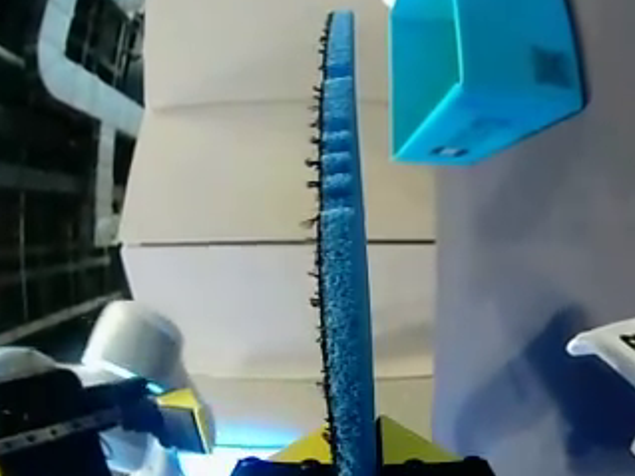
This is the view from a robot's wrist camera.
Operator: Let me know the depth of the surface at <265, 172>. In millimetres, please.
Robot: About 1776 millimetres.
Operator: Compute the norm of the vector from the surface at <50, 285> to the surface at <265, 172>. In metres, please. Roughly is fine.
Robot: About 4.40 metres.
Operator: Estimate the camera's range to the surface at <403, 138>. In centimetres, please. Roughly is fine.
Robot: About 71 centimetres.
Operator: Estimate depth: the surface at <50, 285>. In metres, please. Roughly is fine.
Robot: About 4.62 metres.
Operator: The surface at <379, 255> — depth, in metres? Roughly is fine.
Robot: About 1.69 metres.
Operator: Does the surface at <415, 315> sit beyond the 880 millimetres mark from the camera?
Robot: Yes.
